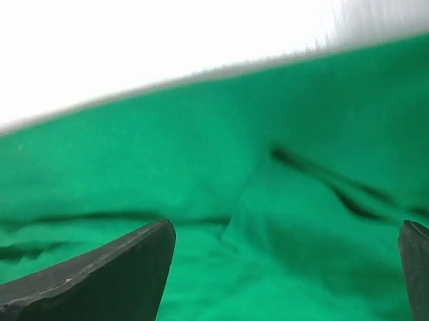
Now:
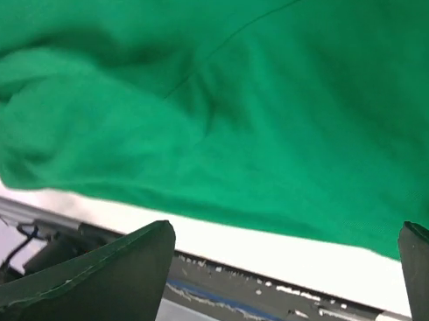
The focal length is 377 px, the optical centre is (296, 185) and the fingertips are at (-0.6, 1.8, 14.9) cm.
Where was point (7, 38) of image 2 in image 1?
[55, 209]
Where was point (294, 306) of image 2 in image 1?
out of view
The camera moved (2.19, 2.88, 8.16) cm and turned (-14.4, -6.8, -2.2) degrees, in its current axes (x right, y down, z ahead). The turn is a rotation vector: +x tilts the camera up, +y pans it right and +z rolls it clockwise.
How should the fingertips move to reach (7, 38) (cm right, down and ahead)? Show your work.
In image 1: (55, 209)
Lens distortion: small
Corrected for the turn = (55, 209) rotated by (14.4, 6.8, 2.2) degrees = (111, 107)
Shift in x = 111 - 7 = 104 px
Pixels from centre = 111 - 296 = -185 px
Depth = (focal length * move right - pixels from centre * move ahead) / shift = (377 * 2.19 - (-185) * 8.16) / 104 = (825.63 - (-1509.6)) / 104 = 2335.23 / 104 = 22.5 cm
Right of the camera ≈ -17.5 cm
Down from the camera ≈ -8.9 cm
Offset = (right, down, depth) - fingertips = (-17.5, -8.9, 22.5) - (-0.6, 1.8, 14.9) = (-16.9, -10.7, 7.6) cm
Between the fingers? no
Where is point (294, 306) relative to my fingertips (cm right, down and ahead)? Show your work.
In image 1: out of view, so can't triangulate
Depth by eye ≈ 32.0 cm
Right of the camera = (x - centre x) * depth / focal length = (294 - 296) * 32.0 / 377 = -0.2 cm
Down from the camera = (y - centre y) * depth / focal length = (306 - 185) * 32.0 / 377 = 10.3 cm
Offset = (right, down, depth) - fingertips = (-0.2, 10.3, 32.0) - (-0.6, 1.8, 14.9) = (0.4, 8.5, 17.1) cm
Between the fingers? no
